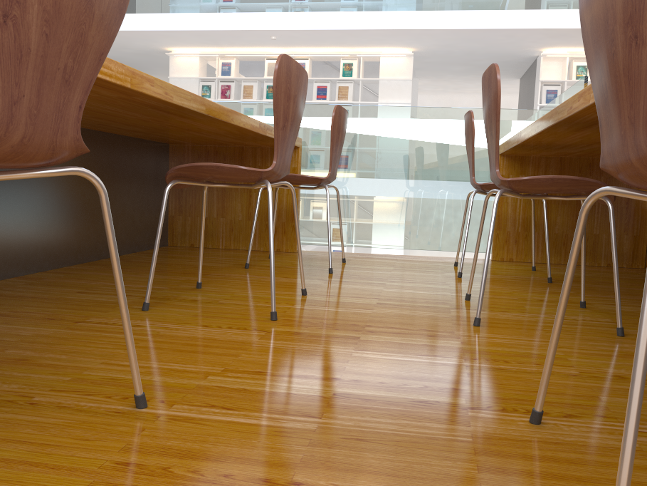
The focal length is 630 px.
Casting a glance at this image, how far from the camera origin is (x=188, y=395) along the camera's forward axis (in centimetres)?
104

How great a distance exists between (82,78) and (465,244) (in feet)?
6.70

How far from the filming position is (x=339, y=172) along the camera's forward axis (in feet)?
11.3

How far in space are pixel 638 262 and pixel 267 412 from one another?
283 cm

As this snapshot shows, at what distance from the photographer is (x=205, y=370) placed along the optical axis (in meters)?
1.18

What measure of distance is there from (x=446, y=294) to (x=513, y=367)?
35.3 inches

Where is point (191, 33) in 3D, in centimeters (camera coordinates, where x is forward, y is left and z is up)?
(845, 176, 279)

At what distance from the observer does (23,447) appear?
812mm

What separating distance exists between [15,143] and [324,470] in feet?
1.75

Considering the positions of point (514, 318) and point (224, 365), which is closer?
point (224, 365)

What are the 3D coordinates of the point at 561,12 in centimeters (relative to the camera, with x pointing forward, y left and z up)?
(752, -282, 272)

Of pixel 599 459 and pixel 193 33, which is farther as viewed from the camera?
pixel 193 33

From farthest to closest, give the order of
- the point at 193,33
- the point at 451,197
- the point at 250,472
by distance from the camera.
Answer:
the point at 193,33 → the point at 451,197 → the point at 250,472

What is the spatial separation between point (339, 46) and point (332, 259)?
648 cm

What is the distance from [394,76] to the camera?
9.08m

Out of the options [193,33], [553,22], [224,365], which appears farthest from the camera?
[193,33]

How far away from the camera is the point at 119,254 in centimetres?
294

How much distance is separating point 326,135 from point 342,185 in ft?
0.93

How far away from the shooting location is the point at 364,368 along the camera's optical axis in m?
1.24

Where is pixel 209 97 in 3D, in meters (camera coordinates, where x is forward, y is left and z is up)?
(9.54, 1.72, 2.18)

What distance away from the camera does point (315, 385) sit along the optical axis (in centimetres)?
112

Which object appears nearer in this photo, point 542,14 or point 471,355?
point 471,355

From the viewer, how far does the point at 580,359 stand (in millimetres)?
1370
